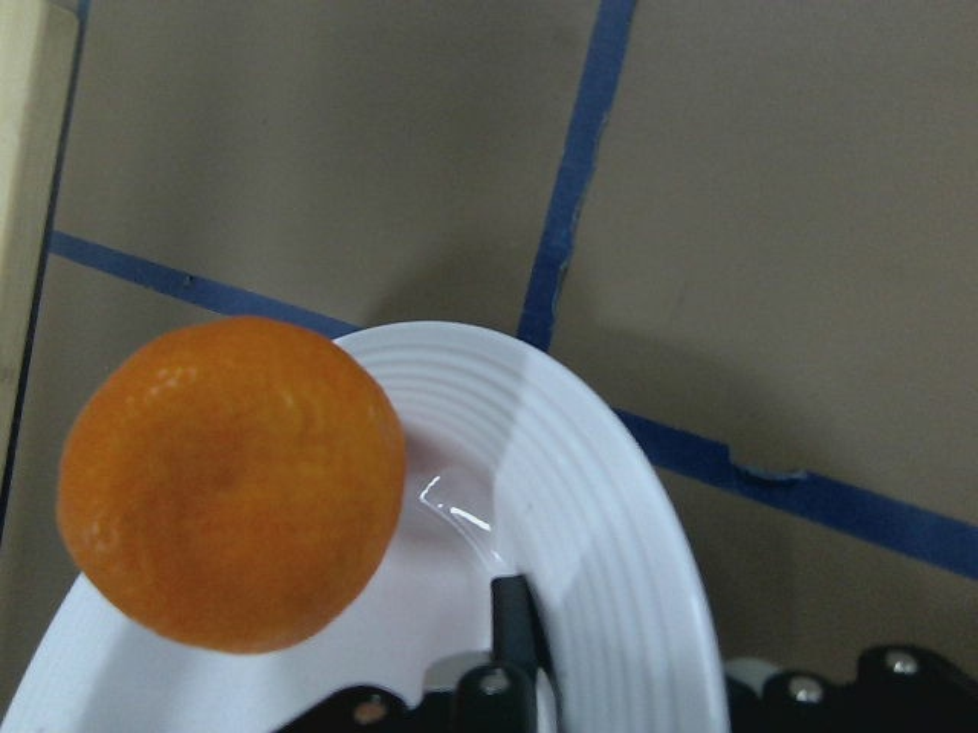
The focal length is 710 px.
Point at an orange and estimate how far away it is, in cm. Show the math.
Position in the image: (233, 481)
Opposite edges: (114, 605), (355, 364)
Apparent span = √((355 − 114)² + (605 − 364)²) = 341 px
Actual span ≈ 6.5 cm
Depth = focal length × actual span ÷ apparent span = 710 × 6.5 ÷ 341 = 13.5 cm
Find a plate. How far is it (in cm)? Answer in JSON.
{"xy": [531, 481], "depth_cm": 14.3}
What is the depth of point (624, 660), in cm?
12.0
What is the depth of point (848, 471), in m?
0.145
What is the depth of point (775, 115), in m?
0.153
